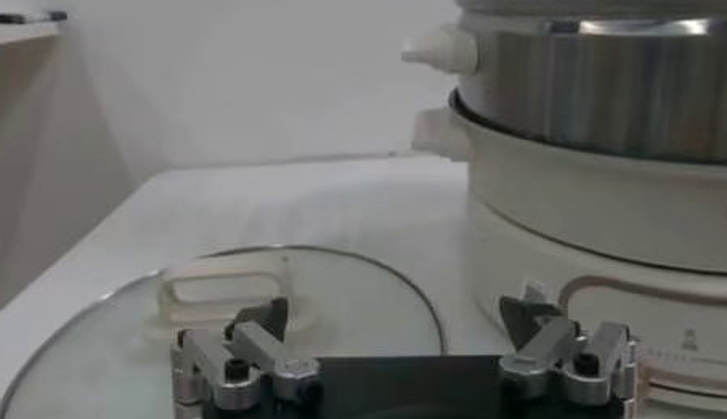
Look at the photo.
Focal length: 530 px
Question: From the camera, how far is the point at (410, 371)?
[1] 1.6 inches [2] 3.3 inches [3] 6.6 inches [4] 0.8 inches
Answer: [3] 6.6 inches

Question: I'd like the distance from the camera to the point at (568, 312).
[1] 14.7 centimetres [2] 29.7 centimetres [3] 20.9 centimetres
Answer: [2] 29.7 centimetres

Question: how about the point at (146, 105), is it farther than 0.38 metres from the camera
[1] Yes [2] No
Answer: [1] Yes

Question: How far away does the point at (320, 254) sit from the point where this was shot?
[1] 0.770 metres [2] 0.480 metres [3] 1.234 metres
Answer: [2] 0.480 metres

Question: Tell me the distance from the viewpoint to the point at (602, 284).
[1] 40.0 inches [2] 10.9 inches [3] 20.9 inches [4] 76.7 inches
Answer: [2] 10.9 inches

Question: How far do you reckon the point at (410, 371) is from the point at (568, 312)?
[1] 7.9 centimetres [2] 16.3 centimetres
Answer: [2] 16.3 centimetres

